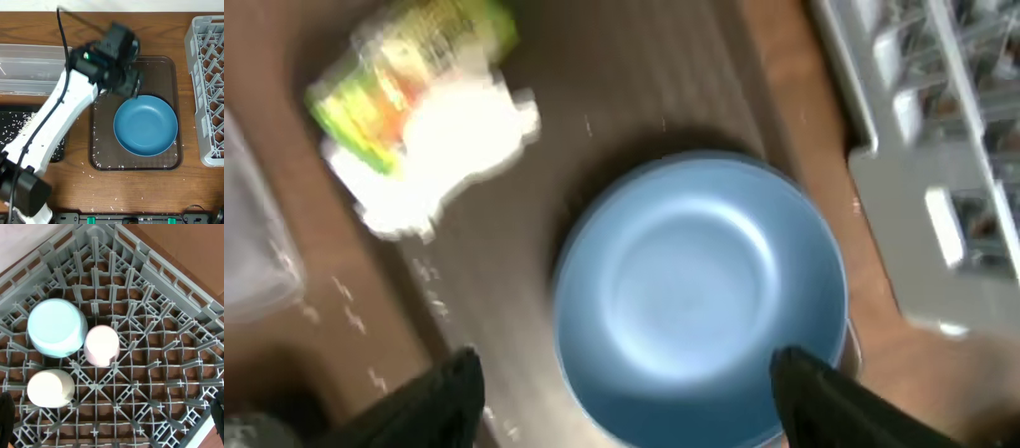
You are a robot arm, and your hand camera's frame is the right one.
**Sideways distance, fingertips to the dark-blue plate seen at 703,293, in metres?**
right: 0.061

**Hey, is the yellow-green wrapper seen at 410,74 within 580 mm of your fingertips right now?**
yes

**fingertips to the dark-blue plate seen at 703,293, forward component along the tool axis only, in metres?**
0.186

